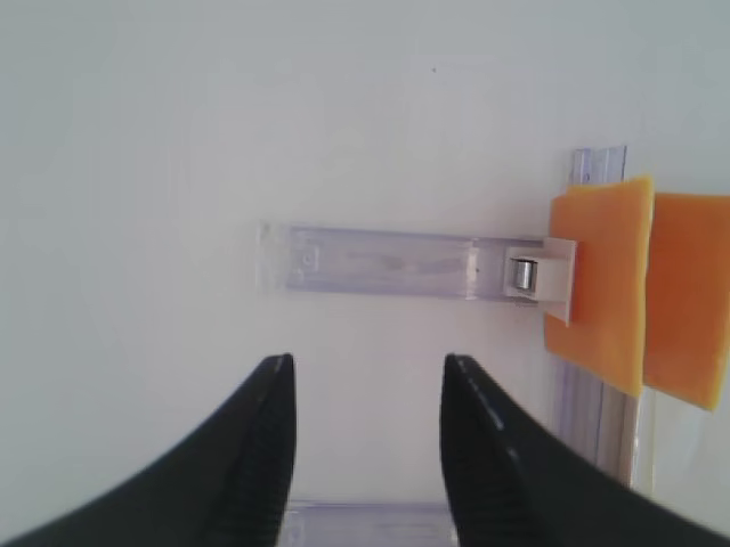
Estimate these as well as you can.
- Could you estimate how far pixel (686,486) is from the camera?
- 319 mm
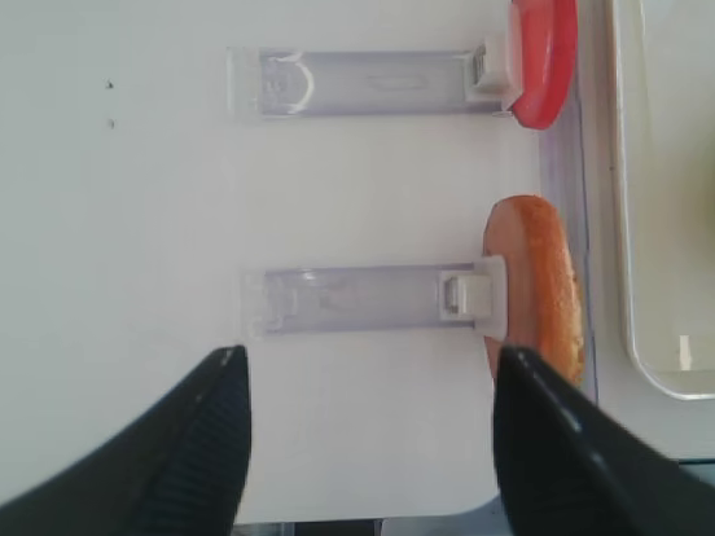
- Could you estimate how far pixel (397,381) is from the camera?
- 335 mm
